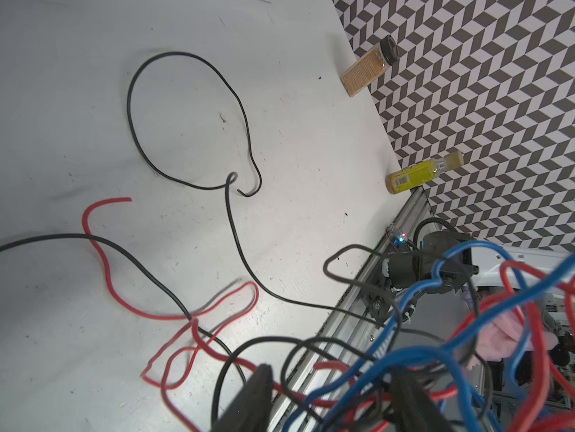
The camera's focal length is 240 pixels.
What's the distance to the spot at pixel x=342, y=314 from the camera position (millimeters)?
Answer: 350
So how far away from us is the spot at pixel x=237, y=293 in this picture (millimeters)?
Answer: 280
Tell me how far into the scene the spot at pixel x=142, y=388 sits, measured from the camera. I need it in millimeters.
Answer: 212
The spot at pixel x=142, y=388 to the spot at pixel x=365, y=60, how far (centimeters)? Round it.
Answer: 54
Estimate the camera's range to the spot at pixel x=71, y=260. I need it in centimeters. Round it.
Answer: 21
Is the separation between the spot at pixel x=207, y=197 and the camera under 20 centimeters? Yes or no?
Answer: no
